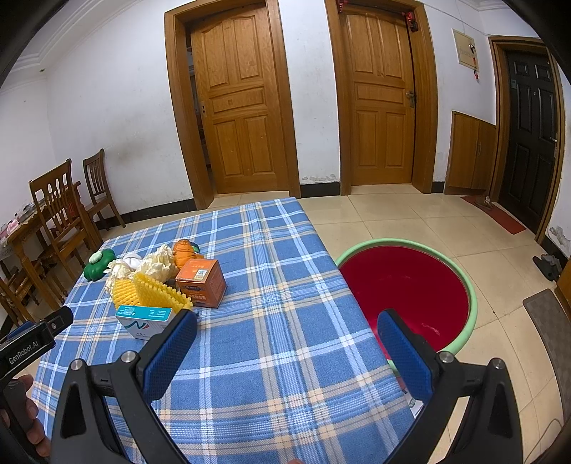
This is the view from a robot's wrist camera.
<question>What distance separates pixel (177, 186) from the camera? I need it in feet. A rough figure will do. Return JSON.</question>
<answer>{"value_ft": 6}</answer>
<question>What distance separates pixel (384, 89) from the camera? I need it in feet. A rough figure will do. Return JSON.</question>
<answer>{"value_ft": 5}</answer>
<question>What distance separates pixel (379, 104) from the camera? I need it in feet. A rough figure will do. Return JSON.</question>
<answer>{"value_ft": 5}</answer>
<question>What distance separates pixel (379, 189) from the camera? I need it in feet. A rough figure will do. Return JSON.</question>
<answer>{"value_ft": 6}</answer>
